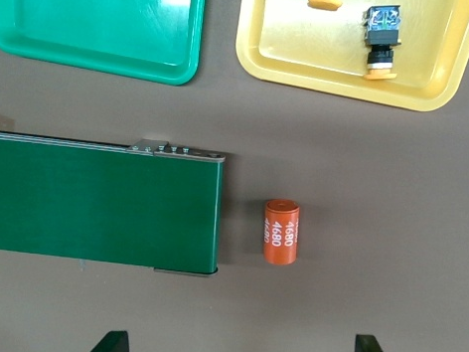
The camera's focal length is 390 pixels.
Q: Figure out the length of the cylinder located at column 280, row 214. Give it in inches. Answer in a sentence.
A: The maximum extent of the cylinder located at column 280, row 214 is roughly 3.5in.
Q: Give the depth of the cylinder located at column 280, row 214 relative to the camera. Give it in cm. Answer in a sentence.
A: The cylinder located at column 280, row 214 has a depth from the camera of 50.0cm.
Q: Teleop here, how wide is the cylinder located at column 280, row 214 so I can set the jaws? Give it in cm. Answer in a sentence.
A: The true width of the cylinder located at column 280, row 214 is 4.5cm.
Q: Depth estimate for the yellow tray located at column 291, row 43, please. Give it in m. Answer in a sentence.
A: The yellow tray located at column 291, row 43 appears at a camera distance of 0.463m.
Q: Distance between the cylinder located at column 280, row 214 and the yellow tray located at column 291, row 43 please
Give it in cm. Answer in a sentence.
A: distance from the cylinder located at column 280, row 214 to the yellow tray located at column 291, row 43 is roughly 21.1cm
